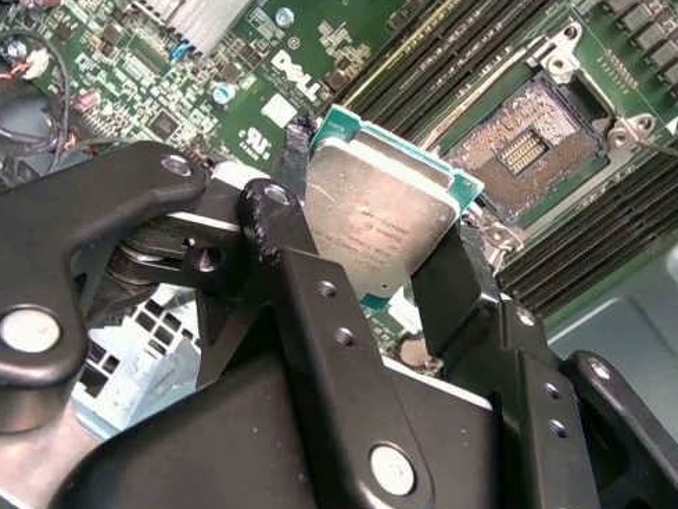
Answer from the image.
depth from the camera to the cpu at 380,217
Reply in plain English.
The cpu at 380,217 appears at a camera distance of 146 mm.
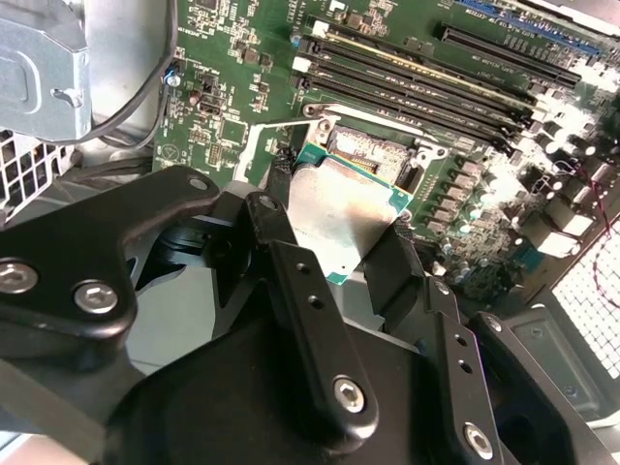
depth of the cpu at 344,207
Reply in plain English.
The cpu at 344,207 appears at a camera distance of 143 mm.
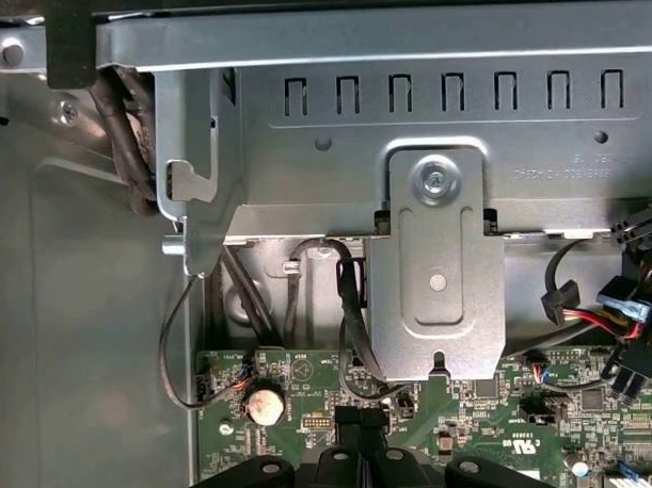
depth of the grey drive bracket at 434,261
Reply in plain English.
The grey drive bracket at 434,261 appears at a camera distance of 151 mm.
